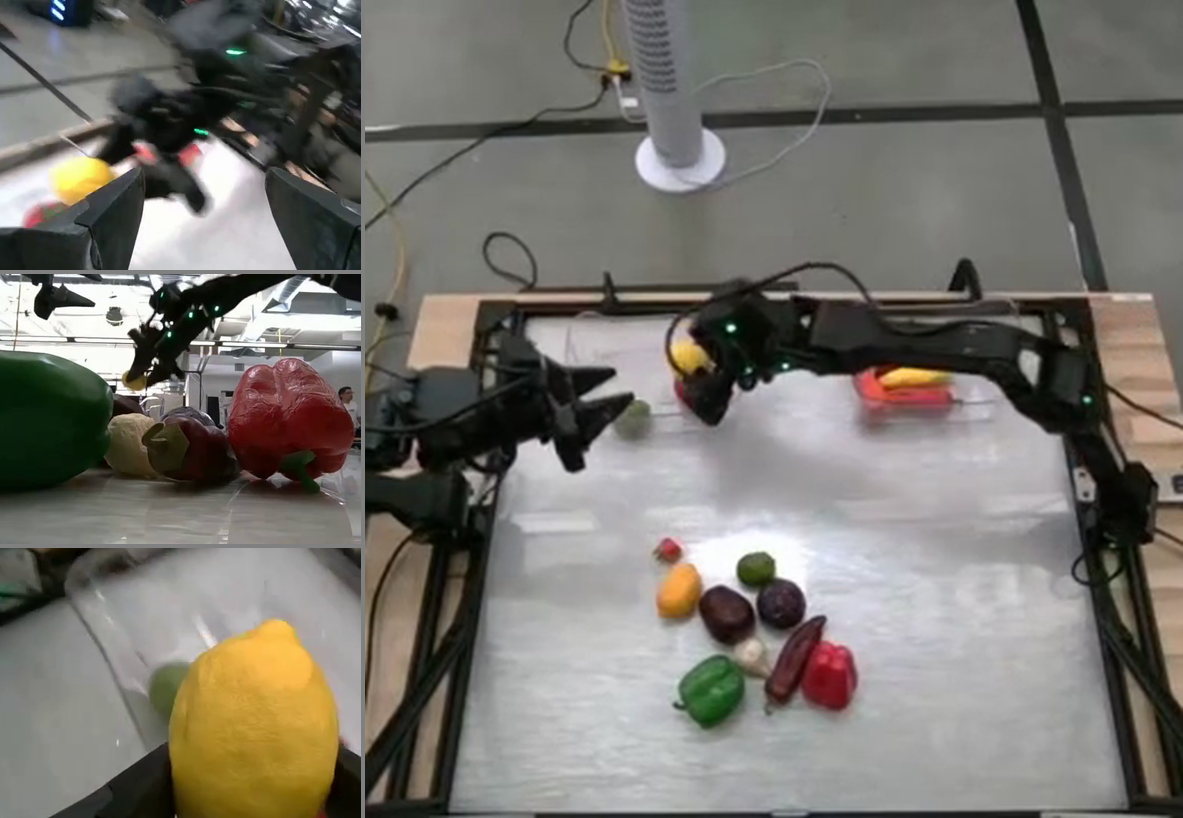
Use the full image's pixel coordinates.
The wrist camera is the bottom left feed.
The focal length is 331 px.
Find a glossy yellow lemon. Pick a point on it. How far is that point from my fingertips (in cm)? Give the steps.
Where the fingertips would meet: pixel (248, 756), depth: about 10.9 cm
Glossy yellow lemon: pixel (254, 752), depth: about 8.0 cm
Forward = object depth - fingertip depth = 8.0 - 10.9 = -2.9 cm
Right of the fingertips: about -0.1 cm
Down from the fingertips: about -0.6 cm
Straight-line distance = sqrt(forward^2 + right^2 + down^2) = sqrt((-2.9)^2 + (-0.1)^2 + (-0.6)^2) = 3.0 cm
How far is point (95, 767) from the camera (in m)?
0.279
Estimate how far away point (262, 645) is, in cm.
8.6
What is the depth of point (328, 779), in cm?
8.4
